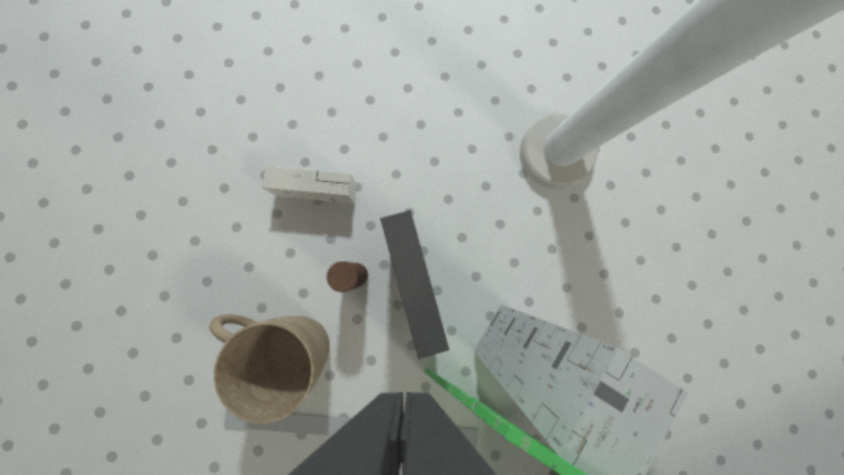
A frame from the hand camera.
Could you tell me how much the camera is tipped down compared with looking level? 84°
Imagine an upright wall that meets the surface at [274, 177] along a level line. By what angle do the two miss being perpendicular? 0°
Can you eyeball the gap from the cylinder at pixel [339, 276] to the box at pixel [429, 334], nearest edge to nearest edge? 1.4 inches
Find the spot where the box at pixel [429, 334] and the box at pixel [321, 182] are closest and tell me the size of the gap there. 2.3 inches
